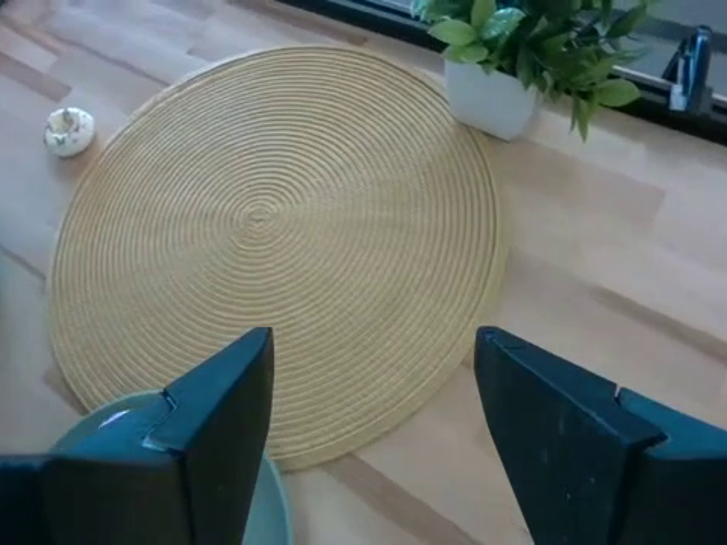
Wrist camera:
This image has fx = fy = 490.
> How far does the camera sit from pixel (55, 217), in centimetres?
41.4 centimetres.
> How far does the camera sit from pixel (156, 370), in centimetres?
34.1 centimetres.
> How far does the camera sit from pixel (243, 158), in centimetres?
40.8 centimetres.
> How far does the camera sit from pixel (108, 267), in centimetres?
38.3 centimetres.
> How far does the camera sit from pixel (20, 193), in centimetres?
43.2 centimetres.
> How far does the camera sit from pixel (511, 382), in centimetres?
9.1 centimetres.
